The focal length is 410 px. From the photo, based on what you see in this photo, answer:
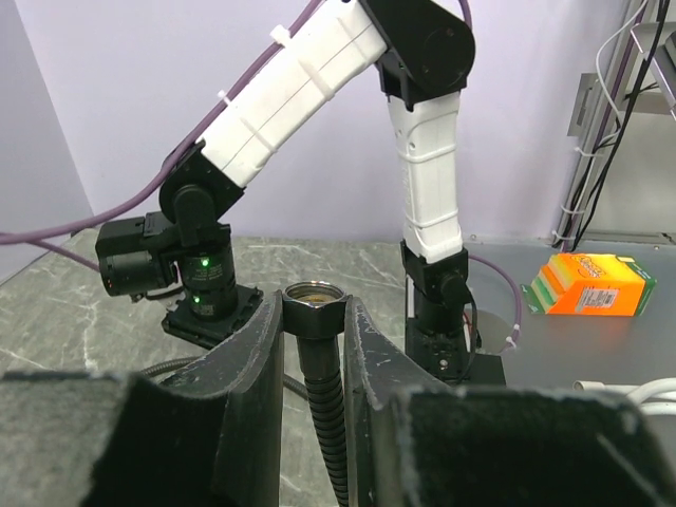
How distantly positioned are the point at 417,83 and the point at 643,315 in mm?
535

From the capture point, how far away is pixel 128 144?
83.9 centimetres

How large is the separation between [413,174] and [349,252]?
0.371m

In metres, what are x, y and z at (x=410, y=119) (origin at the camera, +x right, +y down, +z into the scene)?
(0.072, -0.132, 0.401)

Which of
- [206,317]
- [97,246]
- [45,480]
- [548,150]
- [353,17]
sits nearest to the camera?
[45,480]

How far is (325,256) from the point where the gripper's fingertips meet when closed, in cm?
64.5

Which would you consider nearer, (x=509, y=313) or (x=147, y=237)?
(x=147, y=237)

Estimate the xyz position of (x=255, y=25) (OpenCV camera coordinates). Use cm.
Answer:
(-13.7, -38.7, 68.9)

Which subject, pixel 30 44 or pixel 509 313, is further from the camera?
pixel 30 44

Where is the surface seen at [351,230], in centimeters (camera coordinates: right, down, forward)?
(3.1, -5.3, 87.3)

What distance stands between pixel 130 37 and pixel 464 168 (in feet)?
2.131

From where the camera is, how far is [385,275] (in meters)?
0.735

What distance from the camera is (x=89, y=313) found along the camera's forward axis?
2.179 ft

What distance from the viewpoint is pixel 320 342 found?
0.437 feet

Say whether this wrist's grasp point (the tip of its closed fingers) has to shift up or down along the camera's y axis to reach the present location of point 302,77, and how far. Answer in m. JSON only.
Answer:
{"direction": "up", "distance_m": 0.170}

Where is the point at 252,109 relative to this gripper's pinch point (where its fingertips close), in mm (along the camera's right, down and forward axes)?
(-66, -143, 204)

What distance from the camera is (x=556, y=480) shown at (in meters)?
0.030

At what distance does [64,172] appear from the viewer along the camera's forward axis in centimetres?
86.2

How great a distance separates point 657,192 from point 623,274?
35.0 cm

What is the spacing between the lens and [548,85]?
27.08 inches

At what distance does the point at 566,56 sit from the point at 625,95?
11.1 cm

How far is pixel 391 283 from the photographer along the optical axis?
71.3 centimetres

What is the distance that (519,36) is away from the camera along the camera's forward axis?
656 mm

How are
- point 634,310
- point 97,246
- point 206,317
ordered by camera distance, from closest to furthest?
point 97,246, point 206,317, point 634,310

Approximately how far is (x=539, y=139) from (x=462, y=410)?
2.683 ft

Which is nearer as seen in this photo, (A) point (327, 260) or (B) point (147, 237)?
(B) point (147, 237)

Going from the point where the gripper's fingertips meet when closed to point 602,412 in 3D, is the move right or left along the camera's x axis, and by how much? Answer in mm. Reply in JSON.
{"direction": "right", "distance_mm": 29}
